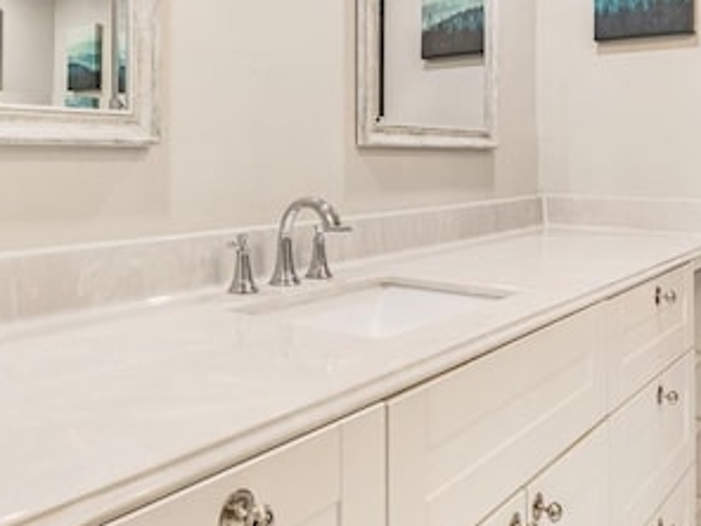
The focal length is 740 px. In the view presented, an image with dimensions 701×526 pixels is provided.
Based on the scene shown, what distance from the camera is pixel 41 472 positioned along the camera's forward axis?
569mm

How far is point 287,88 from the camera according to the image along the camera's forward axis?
1.47 meters

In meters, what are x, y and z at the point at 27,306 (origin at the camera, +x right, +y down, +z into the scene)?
(-0.46, 0.06, 1.05)

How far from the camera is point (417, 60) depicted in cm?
185

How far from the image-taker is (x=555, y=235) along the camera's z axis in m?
2.23

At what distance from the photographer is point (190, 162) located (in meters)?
1.29

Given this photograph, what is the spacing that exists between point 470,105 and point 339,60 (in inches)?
22.7

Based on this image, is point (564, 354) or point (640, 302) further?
point (640, 302)

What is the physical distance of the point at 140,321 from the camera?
1096mm

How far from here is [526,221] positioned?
2380mm

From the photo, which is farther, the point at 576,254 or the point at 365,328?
the point at 576,254

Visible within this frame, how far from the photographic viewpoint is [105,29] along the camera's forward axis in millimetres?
1132

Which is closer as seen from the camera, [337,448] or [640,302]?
[337,448]

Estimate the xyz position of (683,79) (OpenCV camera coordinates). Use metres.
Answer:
(1.00, -0.56, 2.20)

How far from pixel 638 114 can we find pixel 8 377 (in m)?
2.04

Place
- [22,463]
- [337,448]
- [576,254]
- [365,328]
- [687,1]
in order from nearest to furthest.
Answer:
[22,463] < [337,448] < [365,328] < [576,254] < [687,1]

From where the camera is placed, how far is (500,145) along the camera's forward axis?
2.23m

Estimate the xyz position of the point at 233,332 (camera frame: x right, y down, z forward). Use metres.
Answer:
(-0.16, 0.09, 1.03)

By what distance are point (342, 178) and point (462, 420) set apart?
0.78 metres

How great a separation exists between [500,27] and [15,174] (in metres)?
1.59

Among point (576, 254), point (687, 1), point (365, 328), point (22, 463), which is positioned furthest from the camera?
point (687, 1)

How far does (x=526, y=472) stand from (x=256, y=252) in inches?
23.9

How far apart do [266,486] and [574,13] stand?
2.10 metres
